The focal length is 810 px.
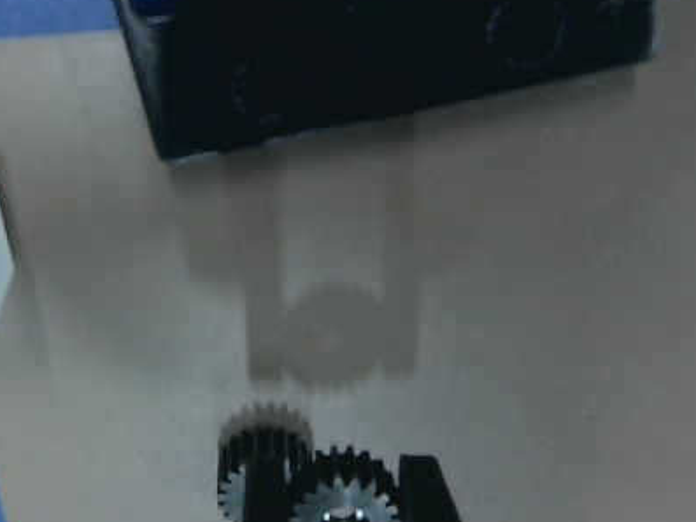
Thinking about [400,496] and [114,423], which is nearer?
[400,496]

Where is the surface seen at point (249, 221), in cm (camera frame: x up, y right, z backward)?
(0.8, -1.9, -15.9)

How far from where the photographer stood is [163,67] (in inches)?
5.21

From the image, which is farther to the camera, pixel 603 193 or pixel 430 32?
pixel 603 193

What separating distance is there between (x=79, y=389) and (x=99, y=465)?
0.067ft

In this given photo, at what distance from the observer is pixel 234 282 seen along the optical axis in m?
0.165

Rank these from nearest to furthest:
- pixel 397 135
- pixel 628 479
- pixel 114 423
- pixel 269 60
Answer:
1. pixel 269 60
2. pixel 397 135
3. pixel 114 423
4. pixel 628 479

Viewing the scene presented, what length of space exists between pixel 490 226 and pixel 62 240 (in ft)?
0.280

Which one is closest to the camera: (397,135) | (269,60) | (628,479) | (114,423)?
(269,60)

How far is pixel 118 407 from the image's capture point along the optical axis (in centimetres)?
17.5

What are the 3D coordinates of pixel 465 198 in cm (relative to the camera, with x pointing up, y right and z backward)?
(1.2, 2.3, -16.3)

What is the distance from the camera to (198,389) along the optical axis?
175 mm

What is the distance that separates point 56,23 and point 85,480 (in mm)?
102

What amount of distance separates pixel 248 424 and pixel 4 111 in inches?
3.32

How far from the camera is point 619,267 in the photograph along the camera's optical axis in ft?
0.572

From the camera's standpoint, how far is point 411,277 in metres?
0.169

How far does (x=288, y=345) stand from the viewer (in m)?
0.173

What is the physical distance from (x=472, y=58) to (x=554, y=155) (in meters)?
0.033

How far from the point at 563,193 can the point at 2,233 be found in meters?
0.109

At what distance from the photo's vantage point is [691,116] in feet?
0.530

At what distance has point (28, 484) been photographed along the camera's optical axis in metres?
0.181

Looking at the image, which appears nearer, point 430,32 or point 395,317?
point 430,32

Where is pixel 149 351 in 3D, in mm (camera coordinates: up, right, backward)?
(-19, -42, -169)
